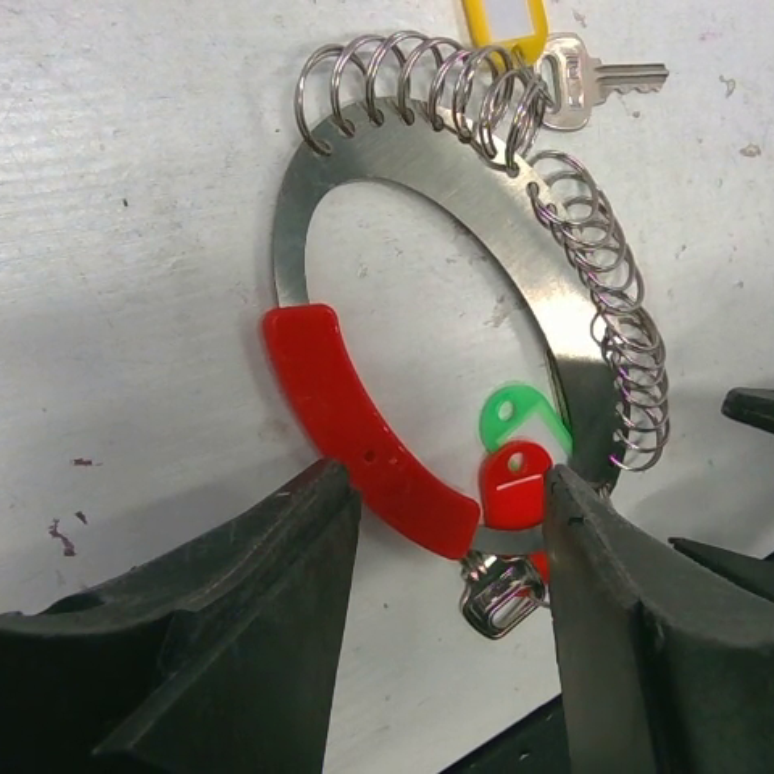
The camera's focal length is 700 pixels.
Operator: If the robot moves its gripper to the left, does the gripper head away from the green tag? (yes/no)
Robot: Yes
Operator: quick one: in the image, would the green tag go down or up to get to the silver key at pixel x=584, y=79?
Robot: Up
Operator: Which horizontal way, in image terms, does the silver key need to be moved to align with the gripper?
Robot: Left
